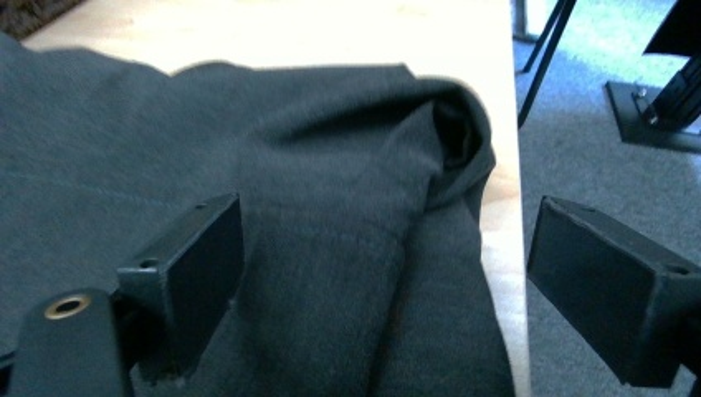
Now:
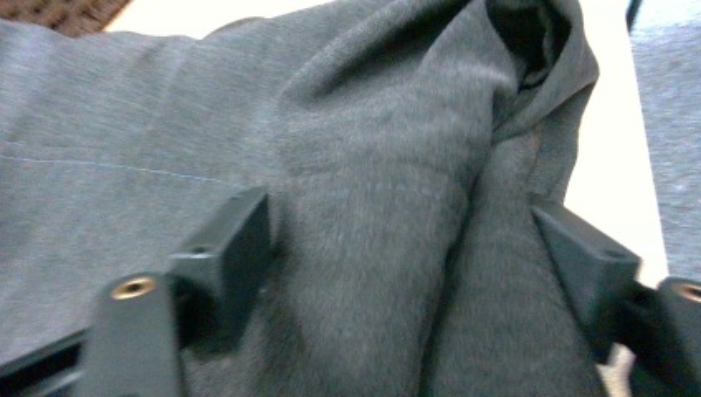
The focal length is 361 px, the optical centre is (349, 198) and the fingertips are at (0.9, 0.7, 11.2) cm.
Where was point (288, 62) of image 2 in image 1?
[255, 109]
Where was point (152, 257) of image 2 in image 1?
[98, 274]
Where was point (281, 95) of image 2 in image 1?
[247, 136]
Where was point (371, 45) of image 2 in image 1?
[340, 112]
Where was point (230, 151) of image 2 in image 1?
[189, 180]
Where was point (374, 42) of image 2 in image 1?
[343, 110]
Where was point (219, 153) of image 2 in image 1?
[178, 181]
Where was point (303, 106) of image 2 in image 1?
[268, 148]
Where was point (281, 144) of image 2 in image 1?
[242, 178]
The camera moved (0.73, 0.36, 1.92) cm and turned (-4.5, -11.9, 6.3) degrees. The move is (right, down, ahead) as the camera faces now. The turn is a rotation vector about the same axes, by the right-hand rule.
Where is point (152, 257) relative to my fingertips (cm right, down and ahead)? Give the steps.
Same point in image 1: (98, 274)
Lens distortion: small
Without the rotation = (98, 274) rotated by (4.5, 11.9, -6.3) degrees = (206, 258)
Shift in x = 206 − 152 = 54 px
Pixels from centre = 206 − 349 = -143 px
Depth = (focal length × move right − pixels from centre × move ahead) / shift = (361 × 0.73 − (-143) × 1.92) / 54 = (263.53 − (-274.56)) / 54 = 538.09 / 54 = 10.0 cm
Right of the camera = (x − centre x) × depth / focal length = (152 − 349) × 10.0 / 361 = -5.5 cm
Down from the camera = (y − centre y) × depth / focal length = (257 − 198) × 10.0 / 361 = 1.6 cm
From the fingertips = (right, down, depth) − fingertips = (-5.5, 1.6, 10.0) − (0.9, 0.7, 11.2) = (-6.4, 0.9, -1.2) cm
If I closed now, would that point be between the fingertips? no
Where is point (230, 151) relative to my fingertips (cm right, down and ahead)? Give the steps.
Same point in image 1: (189, 180)
Lens distortion: small
Without the rotation = (189, 180) rotated by (4.5, 11.9, -6.3) degrees = (269, 166)
Shift in x = 269 − 230 = 39 px
Pixels from centre = 269 − 349 = -80 px
Depth = (focal length × move right − pixels from centre × move ahead) / shift = (361 × 0.73 − (-80) × 1.92) / 39 = (263.53 − (-153.6)) / 39 = 417.13 / 39 = 10.7 cm
Right of the camera = (x − centre x) × depth / focal length = (230 − 349) × 10.7 / 361 = -3.5 cm
Down from the camera = (y − centre y) × depth / focal length = (151 − 198) × 10.7 / 361 = -1.4 cm
From the fingertips = (right, down, depth) − fingertips = (-3.5, -1.4, 10.7) − (0.9, 0.7, 11.2) = (-4.4, -2.1, -0.5) cm
If I closed now, would that point be between the fingertips? no
